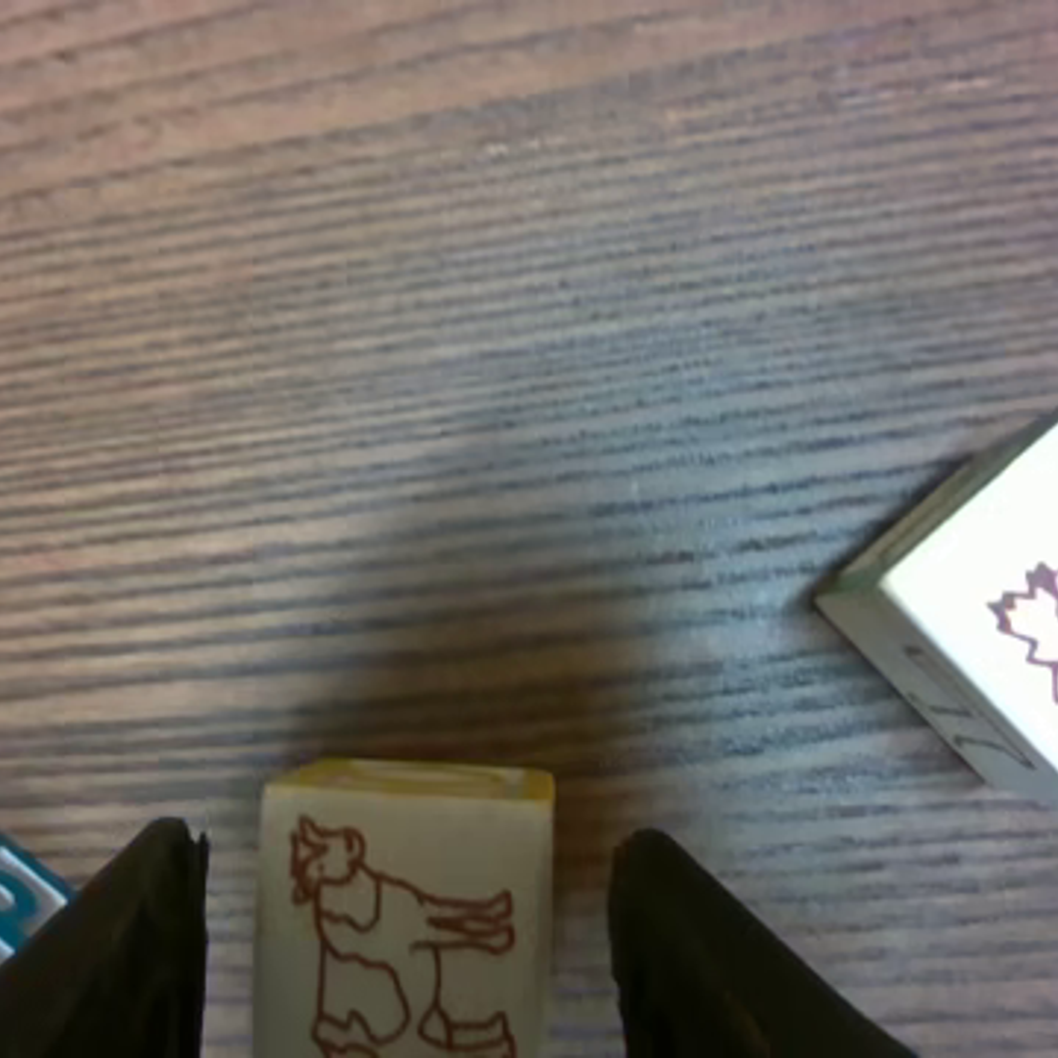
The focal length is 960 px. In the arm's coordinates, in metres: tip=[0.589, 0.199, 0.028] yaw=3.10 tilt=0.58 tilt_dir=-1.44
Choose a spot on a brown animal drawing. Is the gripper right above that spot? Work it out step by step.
Brown animal drawing: pixel (392, 927)
Where the gripper would land: (430, 874)
Offset right in the picture ≈ -0.002 m
Offset up in the picture ≈ -0.002 m
Picture right, in the arm's axes = (cos(yaw), sin(yaw)) = (cos(3.10), sin(3.10)) = (-0.999, 0.042)
Picture up, in the arm's axes = (-sin(yaw), cos(yaw)) = (-0.042, -0.999)
Move = offset right * picture right + offset up * picture up = -0.002 * (-0.999, 0.042) + (-0.002) * (-0.042, -0.999) = (0.002, 0.002) m
Target = tip + move = (0.589, 0.199) + (0.002, 0.002) = (0.591, 0.201) m
Length of the move = sqrt(0.002^2 + 0.002^2) = 0.003 m
Lined up (within 0.02 m)? 0.003 < 0.02, so yes
